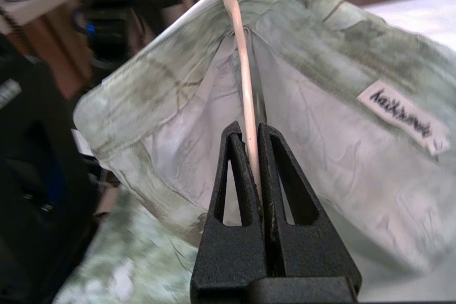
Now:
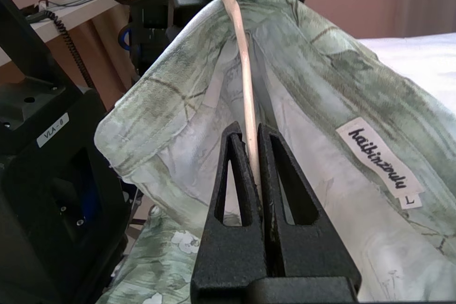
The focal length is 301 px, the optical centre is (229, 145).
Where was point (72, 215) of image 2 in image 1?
[38, 200]
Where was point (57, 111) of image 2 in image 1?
[2, 77]
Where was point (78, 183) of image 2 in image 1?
[39, 163]
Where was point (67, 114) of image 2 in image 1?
[18, 84]
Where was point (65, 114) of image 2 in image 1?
[16, 84]
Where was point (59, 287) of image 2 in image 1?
[27, 268]
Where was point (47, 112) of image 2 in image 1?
out of view
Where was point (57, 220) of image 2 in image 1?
[17, 195]
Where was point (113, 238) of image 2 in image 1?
[84, 221]
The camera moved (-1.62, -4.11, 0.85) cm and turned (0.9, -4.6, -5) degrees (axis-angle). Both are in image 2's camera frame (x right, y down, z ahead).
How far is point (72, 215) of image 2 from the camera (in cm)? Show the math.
In image 1: (38, 200)
Lens distortion: small
Corrected for the turn = (38, 200) rotated by (-0.9, 4.6, 5) degrees = (66, 187)
Disparity in y = 187 − 215 = -28 px
Pixels from centre = 187 − 145 = 42 px
Depth = (focal length × move down − pixels from centre × move ahead) ÷ disparity = (301 × (-4.11) − 42 × 0.85) ÷ (-28) = (-1237.11 − 35.7) ÷ (-28) = -1272.81 ÷ (-28) = 45.5 cm
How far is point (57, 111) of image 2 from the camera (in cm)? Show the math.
In image 1: (2, 77)
Lens distortion: small
Corrected for the turn = (2, 77) rotated by (-0.9, 4.6, 5) degrees = (45, 68)
Disparity in y = 68 − 111 = -43 px
Pixels from centre = 68 − 145 = -77 px
Depth = (focal length × move down − pixels from centre × move ahead) ÷ disparity = (301 × (-4.11) − (-77) × 0.85) ÷ (-43) = (-1237.11 − (-65.45)) ÷ (-43) = -1171.66 ÷ (-43) = 27.2 cm
